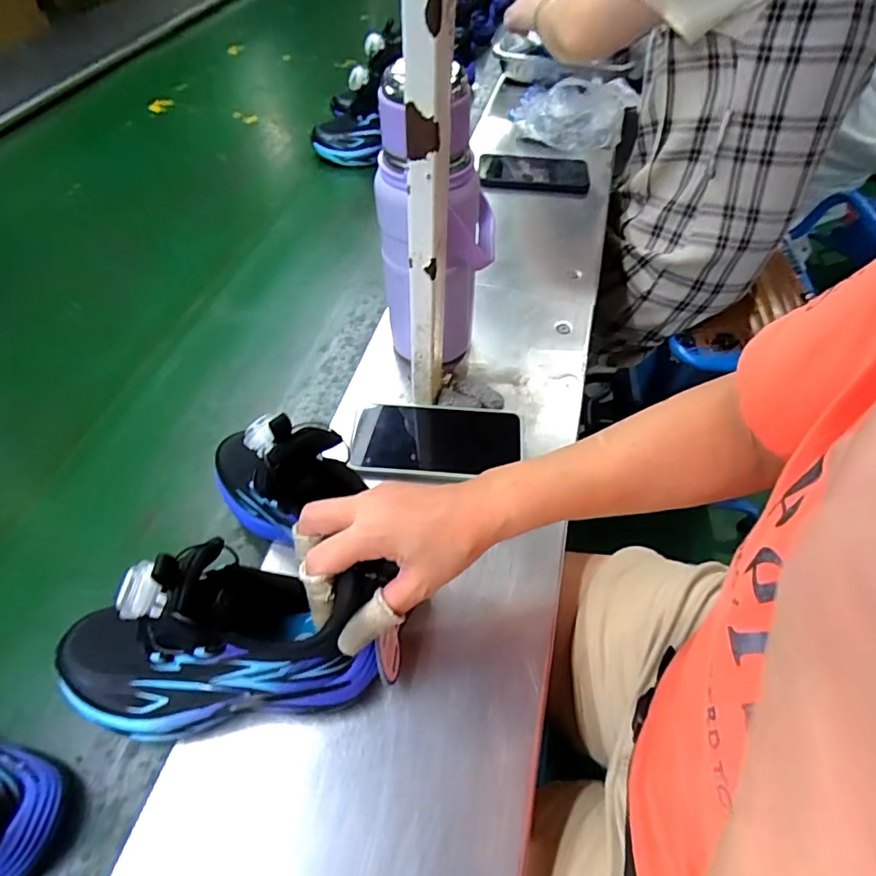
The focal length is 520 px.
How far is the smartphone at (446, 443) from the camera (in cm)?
49.4
